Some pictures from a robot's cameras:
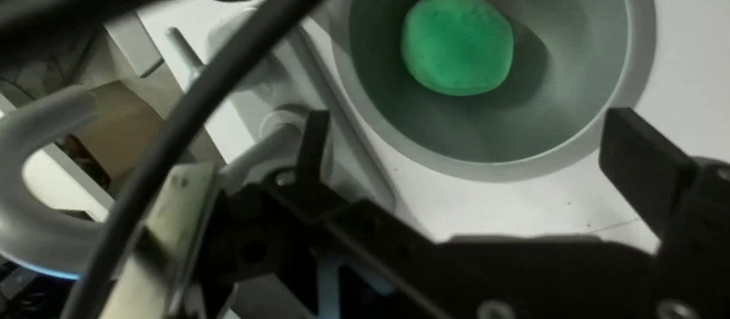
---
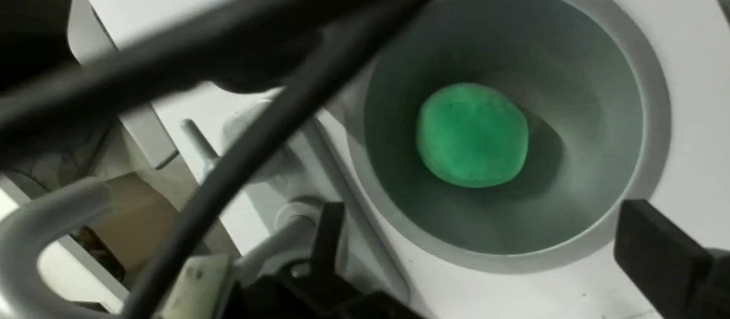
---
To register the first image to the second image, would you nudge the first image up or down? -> down
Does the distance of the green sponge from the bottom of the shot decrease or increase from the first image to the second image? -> decrease
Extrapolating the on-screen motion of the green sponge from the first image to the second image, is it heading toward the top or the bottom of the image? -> the bottom
